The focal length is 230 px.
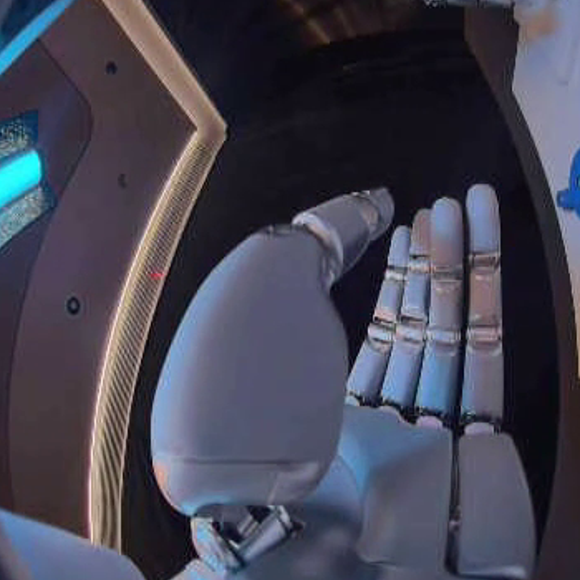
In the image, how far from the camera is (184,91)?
1.408 m

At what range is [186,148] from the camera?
5.096ft

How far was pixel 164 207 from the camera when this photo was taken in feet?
4.875

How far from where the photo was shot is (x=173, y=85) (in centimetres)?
133.4

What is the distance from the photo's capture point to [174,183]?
4.954 feet

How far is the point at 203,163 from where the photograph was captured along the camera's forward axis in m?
1.611

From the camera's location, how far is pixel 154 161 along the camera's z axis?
55.05 inches
